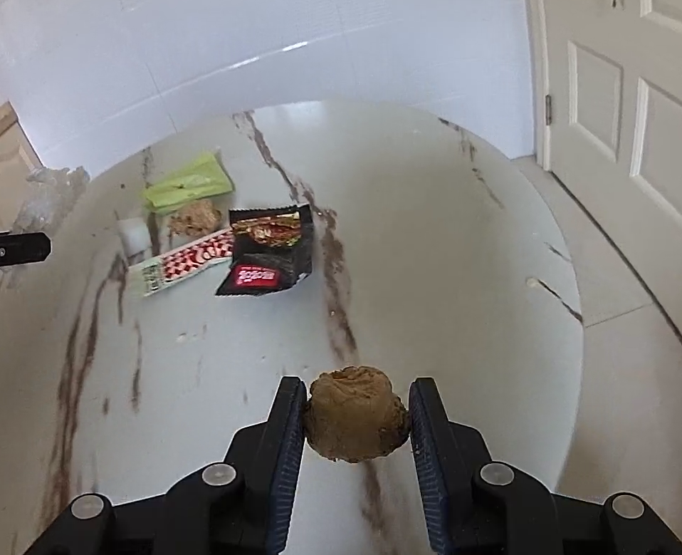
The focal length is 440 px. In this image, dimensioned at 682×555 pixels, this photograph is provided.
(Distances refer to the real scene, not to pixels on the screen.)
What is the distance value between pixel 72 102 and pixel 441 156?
138.2 cm

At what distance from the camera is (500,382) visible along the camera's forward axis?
0.161 metres

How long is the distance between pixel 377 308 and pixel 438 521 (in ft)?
0.452

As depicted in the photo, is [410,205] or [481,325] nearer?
[481,325]

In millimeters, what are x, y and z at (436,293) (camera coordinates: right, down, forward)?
(44, 7, 203)

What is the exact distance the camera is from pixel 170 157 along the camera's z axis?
0.422 metres

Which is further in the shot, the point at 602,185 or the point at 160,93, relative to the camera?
the point at 160,93

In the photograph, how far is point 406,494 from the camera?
14.0 centimetres

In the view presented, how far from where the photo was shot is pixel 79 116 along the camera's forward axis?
3.960ft

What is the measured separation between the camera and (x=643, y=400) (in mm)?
767

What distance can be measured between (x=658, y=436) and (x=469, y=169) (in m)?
0.821

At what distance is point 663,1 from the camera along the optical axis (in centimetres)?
54.9

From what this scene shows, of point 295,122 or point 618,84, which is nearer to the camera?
point 295,122

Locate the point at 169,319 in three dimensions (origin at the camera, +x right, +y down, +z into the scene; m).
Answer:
(-0.099, 0.024, 0.240)

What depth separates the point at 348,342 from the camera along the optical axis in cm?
19.6

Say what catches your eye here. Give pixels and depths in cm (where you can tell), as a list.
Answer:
- wrap (48, 194)
- brown paper wad (194, 216): 29.5 cm
- white door (643, 108): 76.6 cm
- brown crumpled paper ball (356, 422): 10.6 cm
- black snack wrapper (269, 251): 24.4 cm
- red-and-white wrapper (187, 268): 26.1 cm

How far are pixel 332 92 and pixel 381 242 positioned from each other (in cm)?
117.2

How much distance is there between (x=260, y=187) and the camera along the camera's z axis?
31.9 cm
